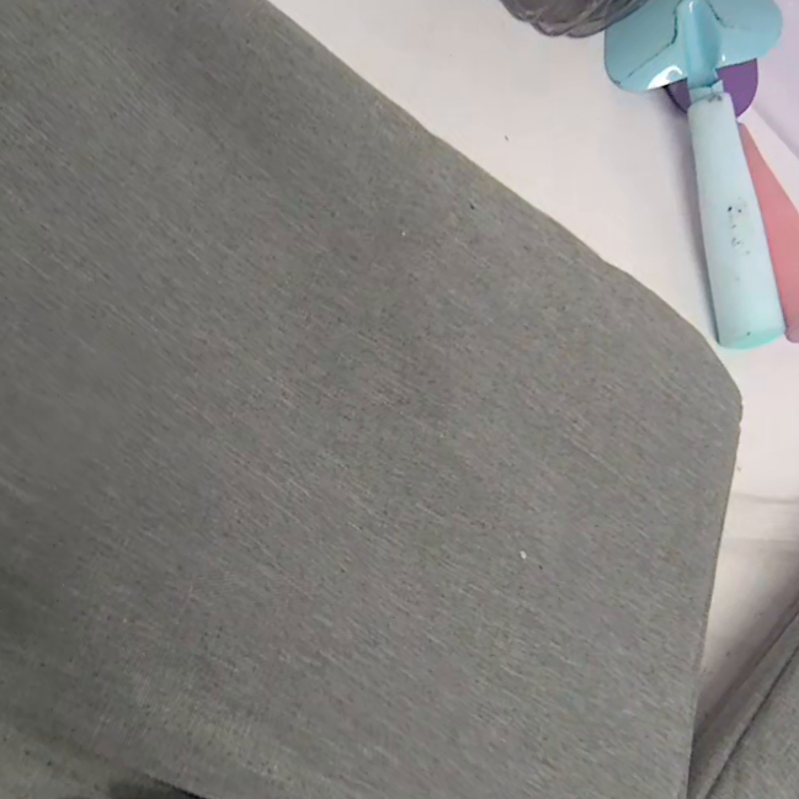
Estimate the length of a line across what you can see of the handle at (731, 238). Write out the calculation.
Real size ≈ 11.2 cm
Endpoints: (701, 86), (753, 346)
Apparent size = sqrt((753 - 701)^2 + (346 - 86)^2) = 265 px
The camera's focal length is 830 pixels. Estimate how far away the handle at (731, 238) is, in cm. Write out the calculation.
Distance from the camera = focal length * real size / apparent size = 830 * 11.2 / 265 = 35.1 cm
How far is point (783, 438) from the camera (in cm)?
37.7
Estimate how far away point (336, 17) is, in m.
0.323
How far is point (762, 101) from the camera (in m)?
0.455
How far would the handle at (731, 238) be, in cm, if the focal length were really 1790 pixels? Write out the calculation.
Distance from the camera = focal length * real size / apparent size = 1790 * 11.2 / 265 = 75.7 cm
